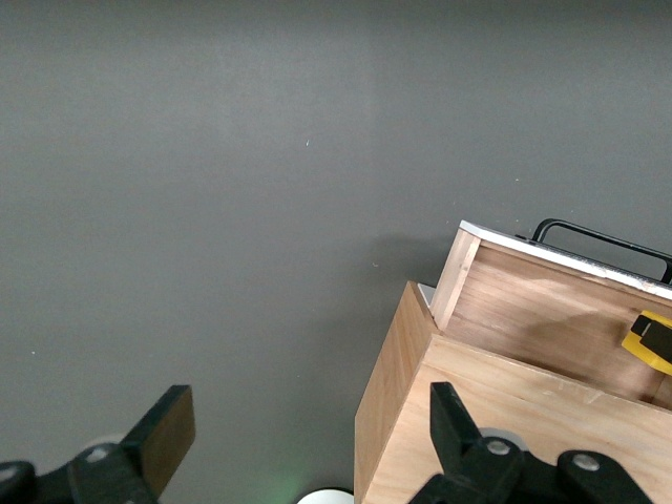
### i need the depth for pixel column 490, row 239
Roughly 418 millimetres

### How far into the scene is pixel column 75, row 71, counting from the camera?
Roughly 579 millimetres

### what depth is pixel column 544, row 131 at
Roughly 570 millimetres

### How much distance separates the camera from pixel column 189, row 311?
Roughly 661 millimetres

